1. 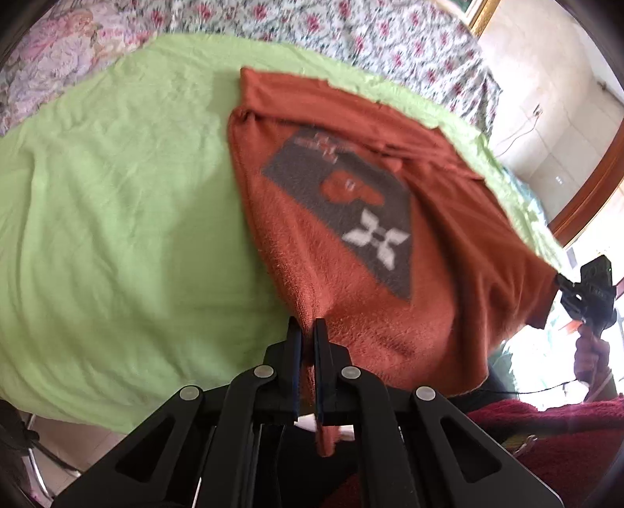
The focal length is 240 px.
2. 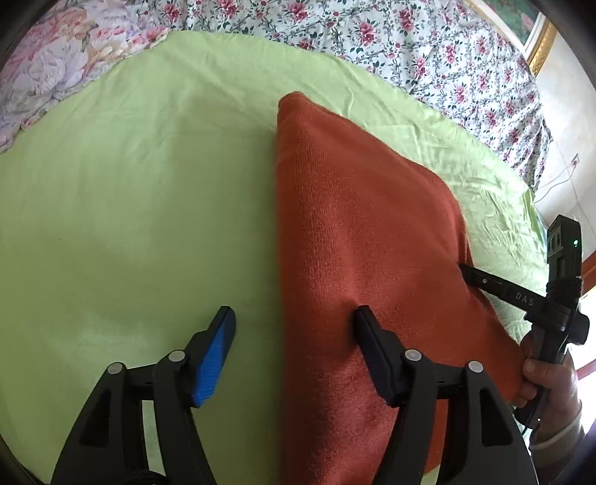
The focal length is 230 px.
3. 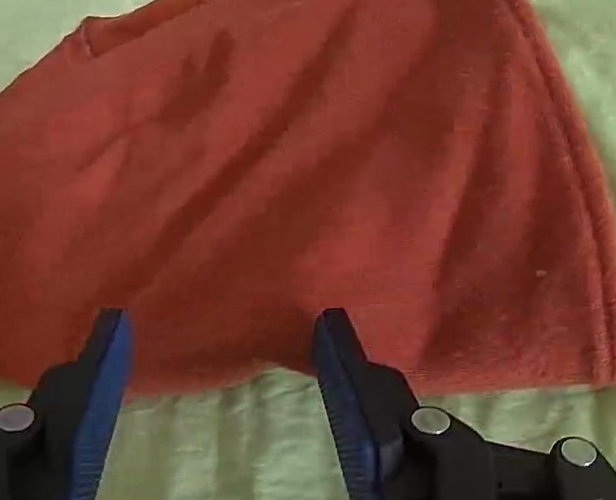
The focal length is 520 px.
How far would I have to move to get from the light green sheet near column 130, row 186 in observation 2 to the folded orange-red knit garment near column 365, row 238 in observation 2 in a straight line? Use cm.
Best guess: 17.7 centimeters.
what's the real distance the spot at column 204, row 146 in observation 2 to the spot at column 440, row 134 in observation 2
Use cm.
They're about 46.8 centimeters apart.
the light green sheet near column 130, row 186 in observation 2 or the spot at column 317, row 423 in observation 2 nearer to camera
It's the spot at column 317, row 423 in observation 2.
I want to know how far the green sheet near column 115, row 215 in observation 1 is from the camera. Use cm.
I'd say 11.7 centimeters.
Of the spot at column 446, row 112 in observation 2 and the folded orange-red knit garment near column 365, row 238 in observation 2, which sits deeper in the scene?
My answer is the spot at column 446, row 112 in observation 2.
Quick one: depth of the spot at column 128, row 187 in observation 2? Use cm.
The spot at column 128, row 187 in observation 2 sits about 14.3 centimeters away.
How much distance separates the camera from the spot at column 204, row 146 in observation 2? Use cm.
The spot at column 204, row 146 in observation 2 sits about 18.6 centimeters away.
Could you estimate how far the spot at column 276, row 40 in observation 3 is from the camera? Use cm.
I'd say 23.0 centimeters.
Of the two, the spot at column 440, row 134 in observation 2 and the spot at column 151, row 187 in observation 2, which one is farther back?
The spot at column 440, row 134 in observation 2 is farther.
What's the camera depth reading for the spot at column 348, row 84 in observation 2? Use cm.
32.7 centimeters from the camera.
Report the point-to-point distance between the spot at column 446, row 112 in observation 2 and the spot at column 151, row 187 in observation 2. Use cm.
I get 64.2 centimeters.
